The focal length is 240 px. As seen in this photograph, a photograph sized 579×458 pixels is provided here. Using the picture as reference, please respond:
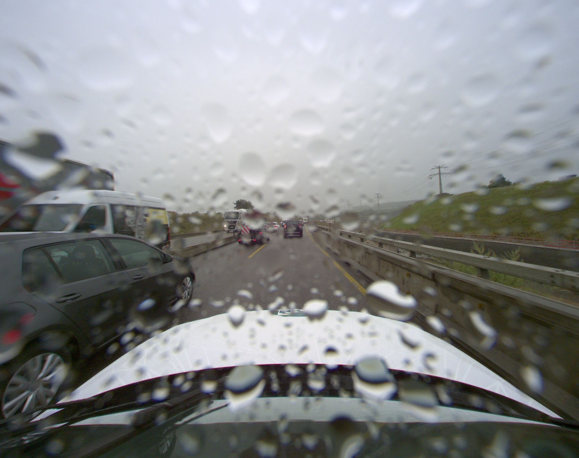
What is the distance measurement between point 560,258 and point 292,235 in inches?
1653

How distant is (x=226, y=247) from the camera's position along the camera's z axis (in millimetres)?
14194

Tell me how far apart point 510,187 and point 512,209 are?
24.0 metres

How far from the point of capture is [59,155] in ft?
27.7

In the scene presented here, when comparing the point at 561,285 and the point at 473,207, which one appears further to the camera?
the point at 473,207

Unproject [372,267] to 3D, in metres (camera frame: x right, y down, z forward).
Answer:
(2.08, 0.94, 6.04)

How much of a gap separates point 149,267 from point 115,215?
5.26 metres

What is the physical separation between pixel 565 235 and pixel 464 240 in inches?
774

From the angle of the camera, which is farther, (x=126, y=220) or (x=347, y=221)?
(x=347, y=221)

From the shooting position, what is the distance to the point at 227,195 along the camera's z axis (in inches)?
557

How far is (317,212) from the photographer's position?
17.0 meters

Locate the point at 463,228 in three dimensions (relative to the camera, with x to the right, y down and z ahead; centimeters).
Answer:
(4802, -30, 6589)

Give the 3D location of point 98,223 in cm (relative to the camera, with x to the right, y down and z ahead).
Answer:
(-546, -16, 668)

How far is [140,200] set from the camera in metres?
8.51

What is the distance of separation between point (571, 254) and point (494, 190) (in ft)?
187

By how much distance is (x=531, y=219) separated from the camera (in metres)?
47.3

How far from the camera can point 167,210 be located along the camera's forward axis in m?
10.3

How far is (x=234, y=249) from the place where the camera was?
1418 cm

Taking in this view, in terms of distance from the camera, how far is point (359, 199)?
1638cm

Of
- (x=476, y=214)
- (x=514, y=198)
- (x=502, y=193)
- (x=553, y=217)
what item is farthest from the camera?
(x=502, y=193)

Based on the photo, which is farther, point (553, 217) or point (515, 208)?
point (515, 208)

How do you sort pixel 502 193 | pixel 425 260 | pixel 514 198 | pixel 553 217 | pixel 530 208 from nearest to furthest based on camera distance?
pixel 425 260
pixel 553 217
pixel 530 208
pixel 514 198
pixel 502 193

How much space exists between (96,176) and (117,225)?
15.8 ft
